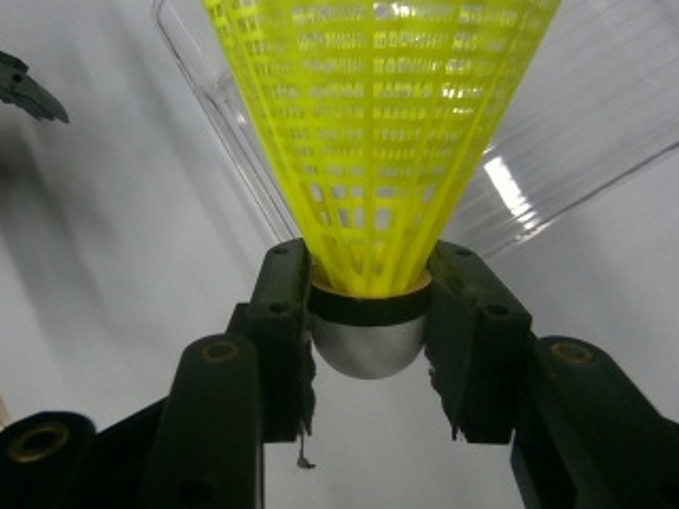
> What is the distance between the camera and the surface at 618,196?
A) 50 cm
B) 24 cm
B
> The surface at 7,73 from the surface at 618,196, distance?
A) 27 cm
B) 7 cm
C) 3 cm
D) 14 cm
A
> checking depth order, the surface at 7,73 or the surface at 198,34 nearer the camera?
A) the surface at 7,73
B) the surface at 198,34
A
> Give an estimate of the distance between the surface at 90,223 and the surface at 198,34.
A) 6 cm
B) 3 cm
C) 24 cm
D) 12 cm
D
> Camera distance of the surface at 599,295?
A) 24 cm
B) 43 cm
A
